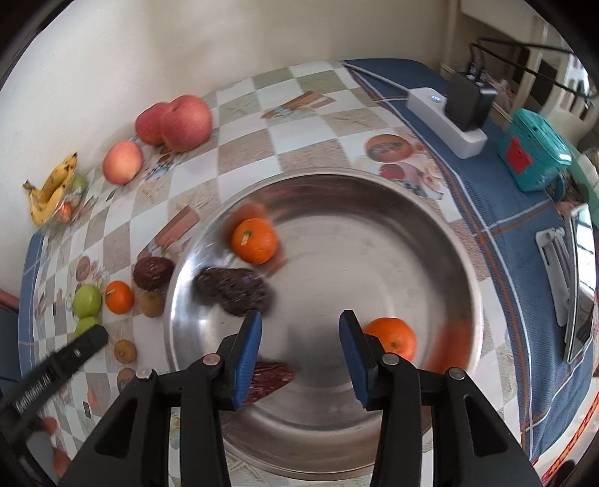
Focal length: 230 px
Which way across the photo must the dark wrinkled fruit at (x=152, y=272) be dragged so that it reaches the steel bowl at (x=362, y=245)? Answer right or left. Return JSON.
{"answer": "right"}
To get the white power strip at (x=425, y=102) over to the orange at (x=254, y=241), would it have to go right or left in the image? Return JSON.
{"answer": "left"}
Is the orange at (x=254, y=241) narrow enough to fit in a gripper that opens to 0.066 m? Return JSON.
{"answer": true}
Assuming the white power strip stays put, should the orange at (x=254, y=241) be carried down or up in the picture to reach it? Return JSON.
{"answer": "up"}
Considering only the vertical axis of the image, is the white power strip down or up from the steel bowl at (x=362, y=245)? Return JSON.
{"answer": "up"}
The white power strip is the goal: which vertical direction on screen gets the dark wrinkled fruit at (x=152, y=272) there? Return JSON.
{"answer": "up"}
